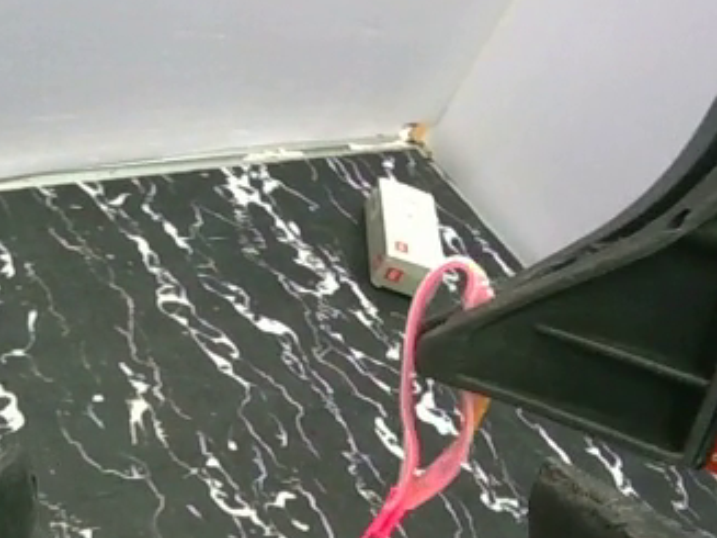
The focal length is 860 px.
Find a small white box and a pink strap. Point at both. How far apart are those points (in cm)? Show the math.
Small white box: at (402, 216), depth ~ 75.2 cm
Pink strap: at (417, 486), depth ~ 27.7 cm
Difference across the image ~ 17.9 cm
Depth difference = 75.2 - 27.7 = 47.5 cm
Distance = sqrt(difference across the image**2 + depth difference**2) = sqrt(17.9**2 + 47.5**2) = 50.8 cm
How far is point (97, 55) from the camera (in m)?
0.635
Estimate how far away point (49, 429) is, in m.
0.515
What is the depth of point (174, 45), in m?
0.669
